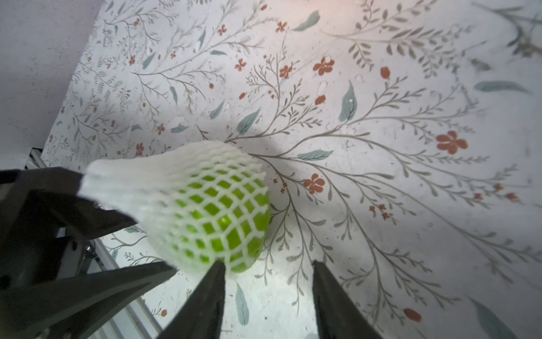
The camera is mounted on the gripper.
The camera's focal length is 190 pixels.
The estimated depth of point 340,269 from the camera is five inches.
Given point 268,254 and point 55,144, the farther one from the lens is point 55,144.
Relative to the camera, point 161,306 sits at a depth of eight inches.
Looking at point 85,110 and point 461,65, the one further back is point 85,110.
The range from the camera to point 405,143 is five inches.
The segment joining point 161,306 and point 340,269 has a length of seven inches.
